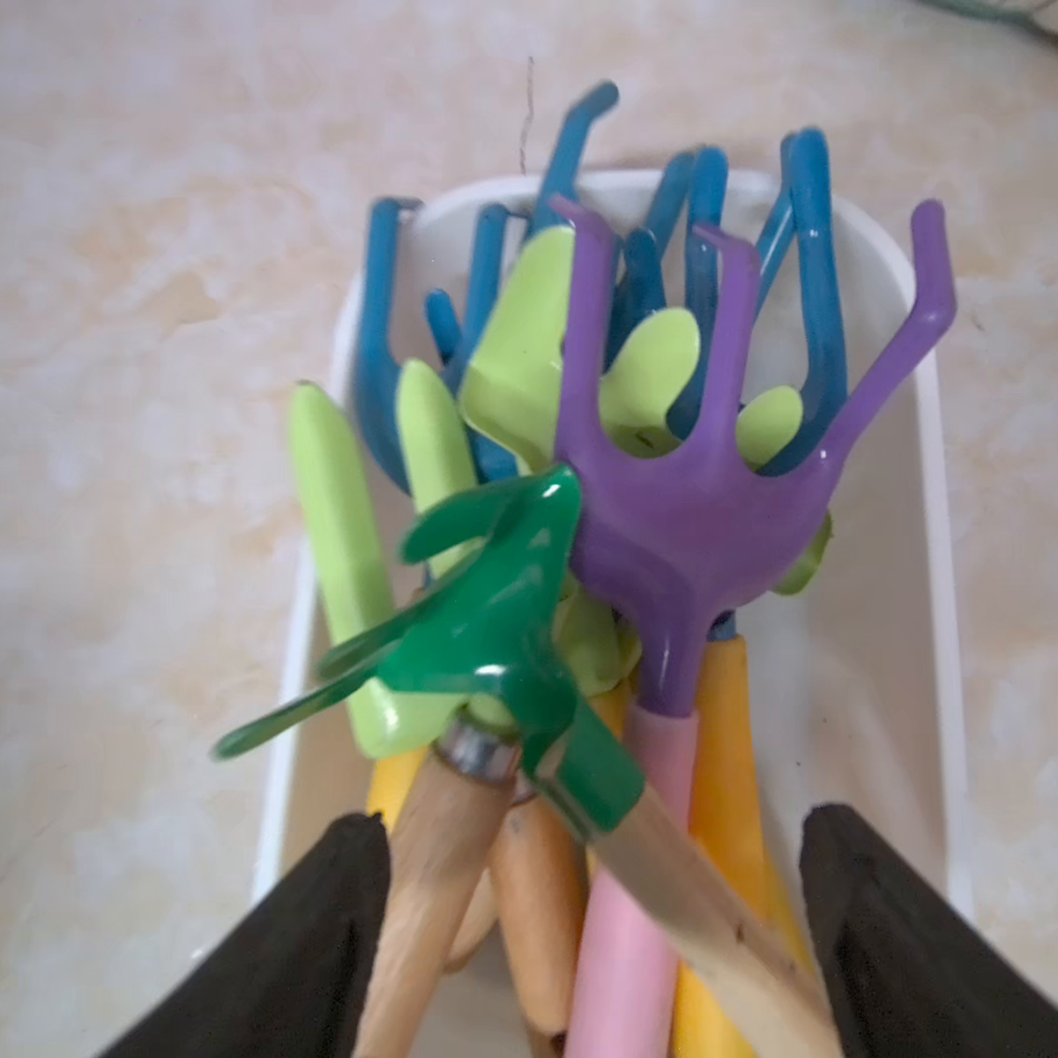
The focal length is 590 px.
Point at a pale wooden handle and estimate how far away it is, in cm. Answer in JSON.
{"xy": [762, 986], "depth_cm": 11.7}
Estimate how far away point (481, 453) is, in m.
0.149
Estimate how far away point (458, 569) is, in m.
0.122
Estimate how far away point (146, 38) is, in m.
0.298
